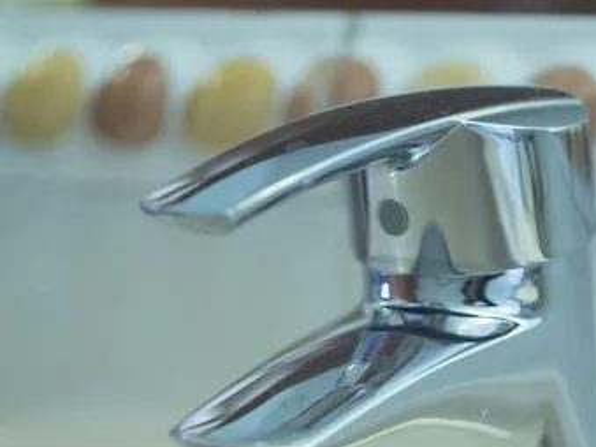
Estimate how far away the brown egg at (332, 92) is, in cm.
83.9
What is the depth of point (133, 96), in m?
0.859
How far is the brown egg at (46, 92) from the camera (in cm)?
87.3
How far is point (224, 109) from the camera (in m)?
0.845
